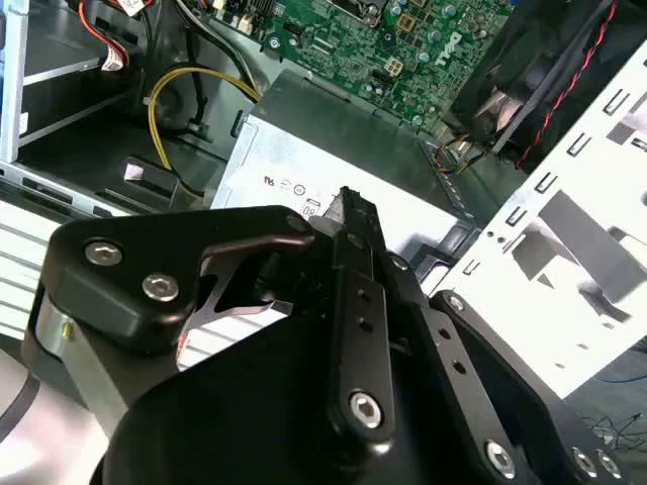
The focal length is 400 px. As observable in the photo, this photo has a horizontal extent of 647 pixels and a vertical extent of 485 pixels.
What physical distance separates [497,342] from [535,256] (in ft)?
1.064

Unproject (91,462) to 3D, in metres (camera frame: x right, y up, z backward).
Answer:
(-0.233, -0.226, -0.400)

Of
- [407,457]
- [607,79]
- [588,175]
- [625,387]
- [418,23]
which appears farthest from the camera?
[625,387]

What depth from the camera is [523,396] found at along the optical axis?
0.095 meters

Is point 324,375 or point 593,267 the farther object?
point 593,267

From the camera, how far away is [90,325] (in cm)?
7.4

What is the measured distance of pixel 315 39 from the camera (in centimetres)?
31.0

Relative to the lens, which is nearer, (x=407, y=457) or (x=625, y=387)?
(x=407, y=457)

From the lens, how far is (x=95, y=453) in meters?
0.404

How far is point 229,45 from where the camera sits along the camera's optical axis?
1.020 feet

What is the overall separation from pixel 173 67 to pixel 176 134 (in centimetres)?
7.7

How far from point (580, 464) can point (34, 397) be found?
0.490 m

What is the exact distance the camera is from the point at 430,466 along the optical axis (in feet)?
0.228

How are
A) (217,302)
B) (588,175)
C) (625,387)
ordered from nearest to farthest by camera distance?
(217,302) → (588,175) → (625,387)

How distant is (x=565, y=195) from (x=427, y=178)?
0.195m

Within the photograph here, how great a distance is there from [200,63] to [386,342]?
12.63 inches

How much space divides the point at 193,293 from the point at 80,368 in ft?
0.082

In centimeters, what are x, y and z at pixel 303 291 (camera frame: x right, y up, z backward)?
(-0.5, -1.5, -11.3)

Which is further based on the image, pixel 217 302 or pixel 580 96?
pixel 580 96

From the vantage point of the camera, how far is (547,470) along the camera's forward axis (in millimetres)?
80

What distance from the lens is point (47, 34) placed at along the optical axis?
0.258 metres

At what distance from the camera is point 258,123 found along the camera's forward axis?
0.203m

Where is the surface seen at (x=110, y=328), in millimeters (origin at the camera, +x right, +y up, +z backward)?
(-38, -16, -72)
